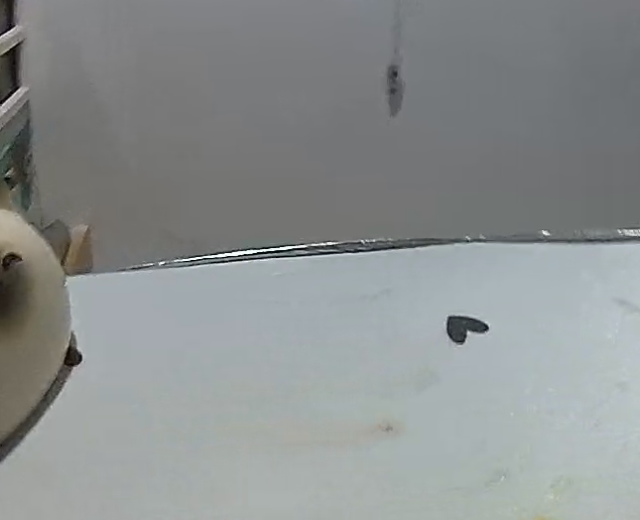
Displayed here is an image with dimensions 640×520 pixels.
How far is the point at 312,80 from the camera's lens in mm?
1106

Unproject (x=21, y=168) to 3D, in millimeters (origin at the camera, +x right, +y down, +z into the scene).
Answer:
(-440, -150, 1024)

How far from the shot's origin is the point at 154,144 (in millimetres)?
1124

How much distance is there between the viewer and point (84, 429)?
386 mm

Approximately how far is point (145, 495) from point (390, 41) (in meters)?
0.89

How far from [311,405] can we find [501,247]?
0.23m

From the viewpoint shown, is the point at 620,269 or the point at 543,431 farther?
the point at 620,269

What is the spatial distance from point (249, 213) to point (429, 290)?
2.390ft

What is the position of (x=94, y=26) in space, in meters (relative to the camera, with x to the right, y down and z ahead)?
(-0.341, -0.353, 1.028)

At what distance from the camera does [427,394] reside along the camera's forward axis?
0.40m

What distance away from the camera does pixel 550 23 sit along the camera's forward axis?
3.562ft

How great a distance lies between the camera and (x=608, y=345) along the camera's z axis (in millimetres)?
434

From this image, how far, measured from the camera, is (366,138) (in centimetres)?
115.3

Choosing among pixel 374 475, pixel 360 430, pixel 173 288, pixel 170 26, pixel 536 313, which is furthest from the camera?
pixel 170 26

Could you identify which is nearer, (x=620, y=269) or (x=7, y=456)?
(x=7, y=456)

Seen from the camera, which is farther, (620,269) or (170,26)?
(170,26)

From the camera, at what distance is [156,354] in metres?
0.44

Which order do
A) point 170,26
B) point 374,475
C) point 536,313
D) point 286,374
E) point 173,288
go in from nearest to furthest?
point 374,475 < point 286,374 < point 536,313 < point 173,288 < point 170,26

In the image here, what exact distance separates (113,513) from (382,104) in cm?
89.8

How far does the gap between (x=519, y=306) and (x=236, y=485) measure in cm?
23.1

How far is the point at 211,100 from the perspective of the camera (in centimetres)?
110.5

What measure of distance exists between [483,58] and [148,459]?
915 mm

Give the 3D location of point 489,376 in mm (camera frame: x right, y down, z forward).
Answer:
(96, 66, 411)
